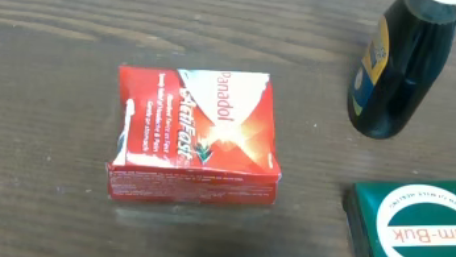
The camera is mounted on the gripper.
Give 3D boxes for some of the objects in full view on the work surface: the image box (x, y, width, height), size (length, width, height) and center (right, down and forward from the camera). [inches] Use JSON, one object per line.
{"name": "red Panadol box", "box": [107, 66, 174, 138], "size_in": [3.2, 2.6, 1.4], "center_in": [-0.7, 0.2, 9.1]}

